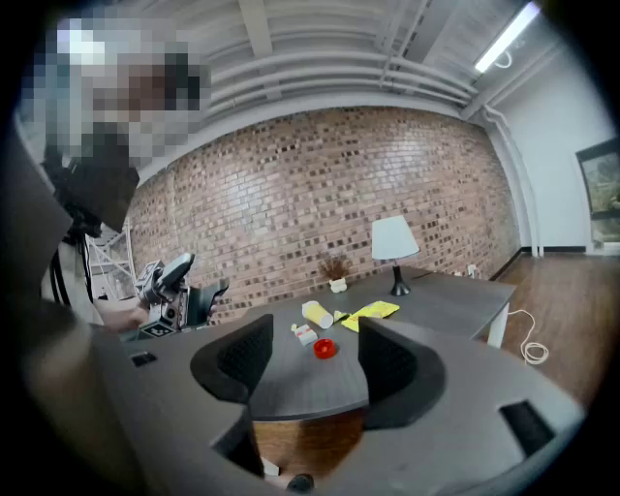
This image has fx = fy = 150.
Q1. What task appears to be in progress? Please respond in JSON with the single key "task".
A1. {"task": "manipulating small objects on a table with a gripper"}

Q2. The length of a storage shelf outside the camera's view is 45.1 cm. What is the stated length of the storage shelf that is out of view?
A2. The stated length of the storage shelf is 45.1 cm.

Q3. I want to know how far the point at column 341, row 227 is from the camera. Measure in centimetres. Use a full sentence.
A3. From the viewpoint of this photo, the point at column 341, row 227 is 113 cm away.

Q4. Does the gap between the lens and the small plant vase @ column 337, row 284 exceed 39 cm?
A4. Yep

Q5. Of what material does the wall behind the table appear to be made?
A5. Brick

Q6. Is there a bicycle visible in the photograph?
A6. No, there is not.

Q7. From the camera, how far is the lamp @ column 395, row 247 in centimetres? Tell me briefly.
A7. The lamp @ column 395, row 247 sits 56 cm from the camera.

